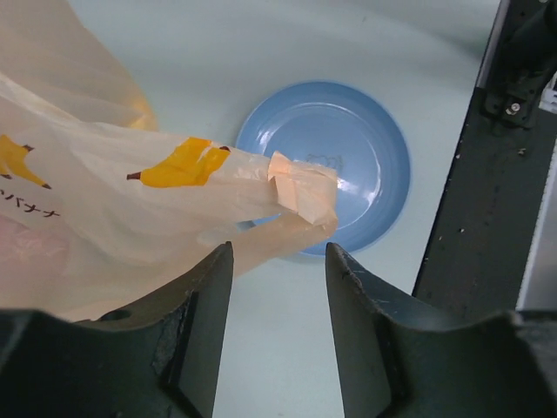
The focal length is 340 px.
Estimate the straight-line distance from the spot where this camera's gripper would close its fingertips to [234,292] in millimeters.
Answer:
236

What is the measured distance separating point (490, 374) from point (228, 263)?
10.9 cm

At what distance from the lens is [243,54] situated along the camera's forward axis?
40.9cm

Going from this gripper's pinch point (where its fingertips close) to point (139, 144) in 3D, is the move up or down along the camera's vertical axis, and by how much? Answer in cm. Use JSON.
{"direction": "up", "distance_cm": 5.3}

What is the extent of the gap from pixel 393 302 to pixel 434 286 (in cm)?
34.3

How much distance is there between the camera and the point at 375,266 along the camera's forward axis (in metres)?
0.39

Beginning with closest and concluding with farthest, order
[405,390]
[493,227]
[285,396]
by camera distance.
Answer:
[405,390] < [285,396] < [493,227]

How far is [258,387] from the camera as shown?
35.8 centimetres

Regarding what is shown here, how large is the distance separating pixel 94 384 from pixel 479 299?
0.44 m

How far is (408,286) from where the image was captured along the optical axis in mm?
389

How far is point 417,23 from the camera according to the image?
0.44 metres

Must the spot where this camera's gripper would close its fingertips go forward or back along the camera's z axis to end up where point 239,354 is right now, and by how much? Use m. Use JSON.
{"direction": "forward", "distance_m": 0.212}

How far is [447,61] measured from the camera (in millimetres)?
437

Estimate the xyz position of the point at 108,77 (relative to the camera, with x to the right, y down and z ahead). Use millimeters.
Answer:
(-200, -155, 388)

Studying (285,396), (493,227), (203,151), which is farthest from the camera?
(493,227)

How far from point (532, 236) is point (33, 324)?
50.0 cm

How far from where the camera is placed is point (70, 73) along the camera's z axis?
0.38 m

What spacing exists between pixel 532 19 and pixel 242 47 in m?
0.35

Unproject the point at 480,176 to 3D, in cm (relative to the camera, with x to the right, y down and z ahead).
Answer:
(24.6, -4.4, 41.6)

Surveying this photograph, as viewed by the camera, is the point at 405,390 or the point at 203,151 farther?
the point at 203,151

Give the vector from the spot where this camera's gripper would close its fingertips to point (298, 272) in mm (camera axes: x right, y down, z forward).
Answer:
(21, 49, 230)

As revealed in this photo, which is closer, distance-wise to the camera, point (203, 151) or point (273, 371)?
point (203, 151)

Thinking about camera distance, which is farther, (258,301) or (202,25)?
(202,25)

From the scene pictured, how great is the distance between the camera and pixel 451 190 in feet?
1.34

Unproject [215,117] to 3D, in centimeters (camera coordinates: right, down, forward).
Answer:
(-7.7, -10.9, 39.4)

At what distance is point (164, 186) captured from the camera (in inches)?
6.78

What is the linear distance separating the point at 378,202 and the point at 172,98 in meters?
0.27
